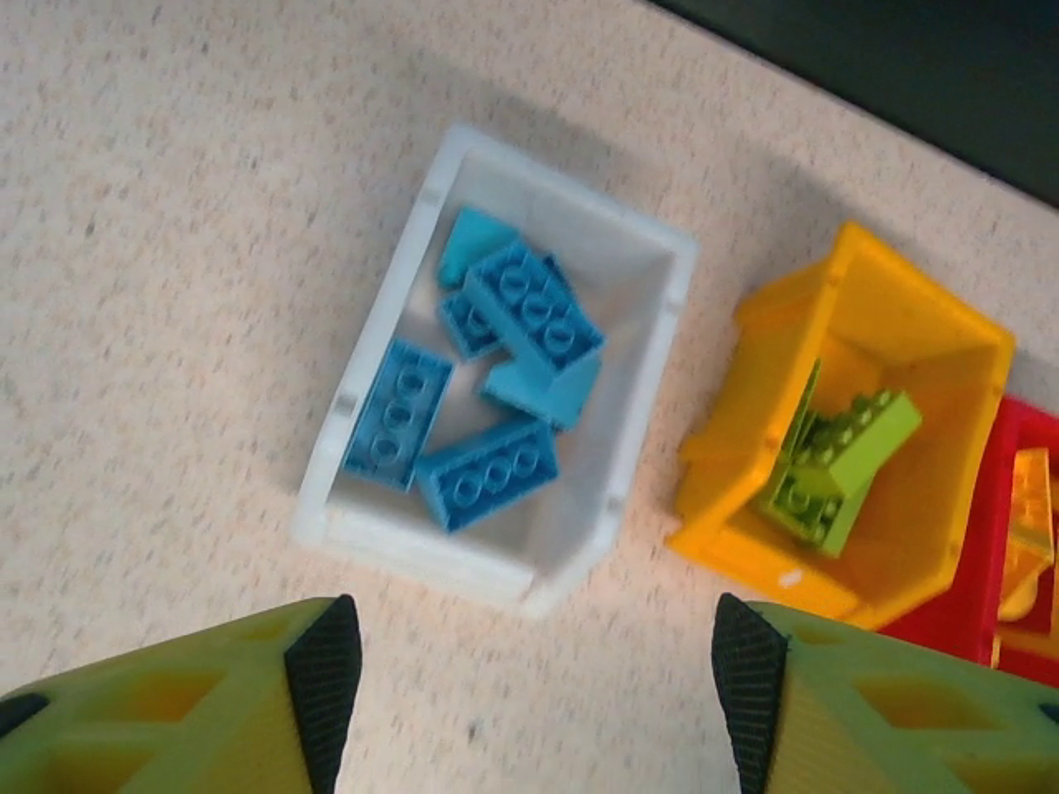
[request] What's the camera's distance to the green lego located at [844, 454]?
(A) 223.4 cm
(B) 32.1 cm
(C) 117.0 cm
(D) 61.3 cm
[reply] (B) 32.1 cm
[request] What's the camera's distance to the yellow container located at [881, 326]?
(A) 98.8 cm
(B) 59.9 cm
(C) 36.3 cm
(D) 162.9 cm
[reply] (C) 36.3 cm
[request] What's the camera's distance to the white bin?
(A) 55.3 cm
(B) 26.1 cm
[reply] (B) 26.1 cm
